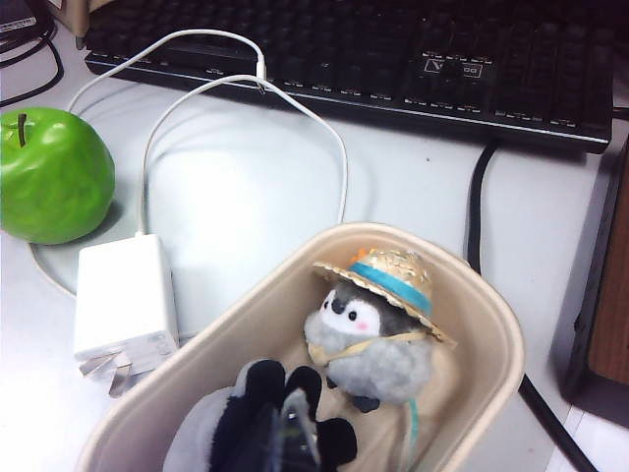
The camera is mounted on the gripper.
the green apple located at x=55, y=161 distance (gripper tips) (cm): 21.8
